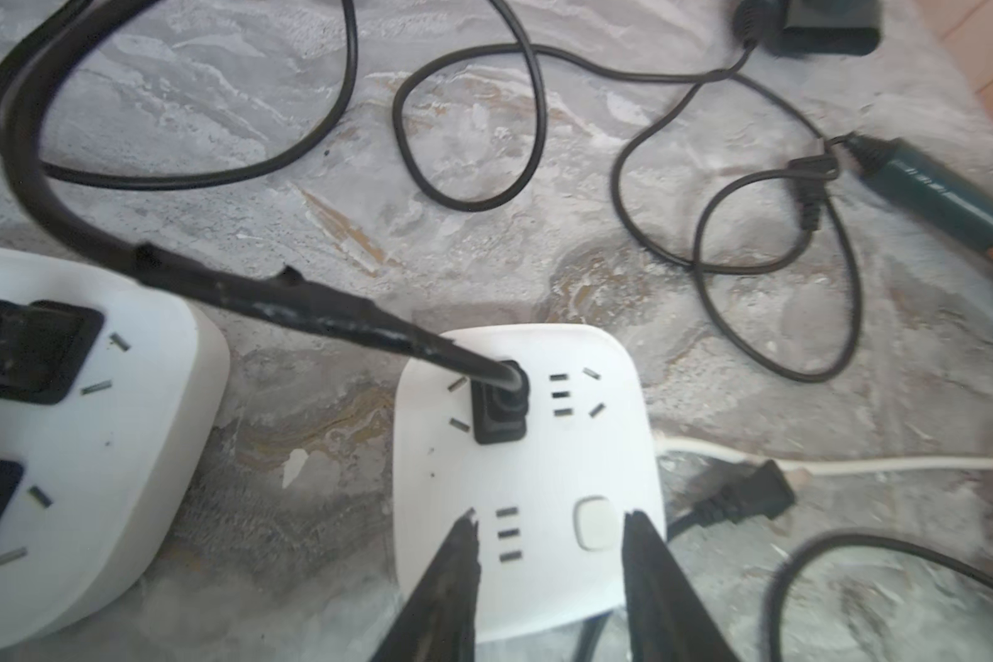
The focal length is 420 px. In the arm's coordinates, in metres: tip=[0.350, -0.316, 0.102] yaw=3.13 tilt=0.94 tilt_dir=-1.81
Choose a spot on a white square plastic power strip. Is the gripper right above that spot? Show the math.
White square plastic power strip: pixel (551, 487)
Where the gripper would land: (505, 523)
Gap right in the picture ~ 0.017 m
Gap up in the picture ~ 0.010 m
Picture right, in the arm's axes = (cos(yaw), sin(yaw)) = (cos(3.13), sin(3.13)) = (-1.000, 0.012)
Picture up, in the arm's axes = (-sin(yaw), cos(yaw)) = (-0.012, -1.000)
Move = gap right * picture right + gap up * picture up = 0.017 * (-1.000, 0.012) + 0.010 * (-0.012, -1.000) = (-0.017, -0.010) m
New position = tip + move = (0.350, -0.316) + (-0.017, -0.010) = (0.333, -0.326) m
Distance to move = sqrt((-0.017)**2 + (-0.010)**2) = 0.01972 m
Lined up (within 0.02 m)? 0.01972 < 0.02, so yes
